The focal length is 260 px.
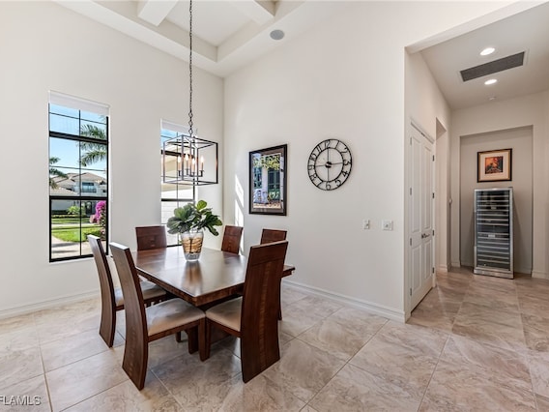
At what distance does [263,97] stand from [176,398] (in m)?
4.20

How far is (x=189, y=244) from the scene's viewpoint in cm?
275

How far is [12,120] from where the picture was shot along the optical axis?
312 centimetres

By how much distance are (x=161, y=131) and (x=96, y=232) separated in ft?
6.22

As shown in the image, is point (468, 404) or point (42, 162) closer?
point (468, 404)

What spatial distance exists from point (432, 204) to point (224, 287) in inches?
145

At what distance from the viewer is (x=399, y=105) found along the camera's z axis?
2870 mm

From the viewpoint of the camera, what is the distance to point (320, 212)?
12.0 ft

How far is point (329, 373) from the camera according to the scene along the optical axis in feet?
6.57

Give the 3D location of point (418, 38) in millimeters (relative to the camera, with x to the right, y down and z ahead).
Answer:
(1585, -1833, 2744)

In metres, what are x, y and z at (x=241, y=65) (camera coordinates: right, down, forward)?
(-0.61, -2.62, 4.80)

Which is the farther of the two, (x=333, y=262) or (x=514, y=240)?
(x=514, y=240)

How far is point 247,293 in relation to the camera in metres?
1.85

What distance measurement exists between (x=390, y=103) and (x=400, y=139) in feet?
1.50

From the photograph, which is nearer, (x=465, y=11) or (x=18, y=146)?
(x=465, y=11)

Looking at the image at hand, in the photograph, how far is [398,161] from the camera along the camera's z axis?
2884 millimetres

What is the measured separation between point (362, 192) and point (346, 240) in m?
0.66

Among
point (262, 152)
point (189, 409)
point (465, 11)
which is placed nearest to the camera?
point (189, 409)

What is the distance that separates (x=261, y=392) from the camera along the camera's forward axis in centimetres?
181

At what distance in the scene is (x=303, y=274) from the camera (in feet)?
12.7

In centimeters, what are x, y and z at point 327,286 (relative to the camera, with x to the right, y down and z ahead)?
(75, 114, 357)

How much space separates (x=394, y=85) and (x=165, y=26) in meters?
3.58

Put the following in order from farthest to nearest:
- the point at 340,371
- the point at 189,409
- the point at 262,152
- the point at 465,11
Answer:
the point at 262,152
the point at 465,11
the point at 340,371
the point at 189,409
